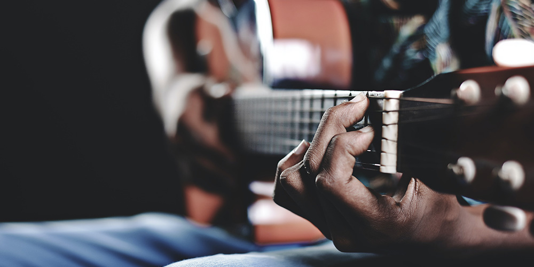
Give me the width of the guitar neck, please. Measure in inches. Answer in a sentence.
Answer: I'd say 1.6 inches.
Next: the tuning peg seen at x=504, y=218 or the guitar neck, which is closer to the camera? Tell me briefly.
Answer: Should be the tuning peg.
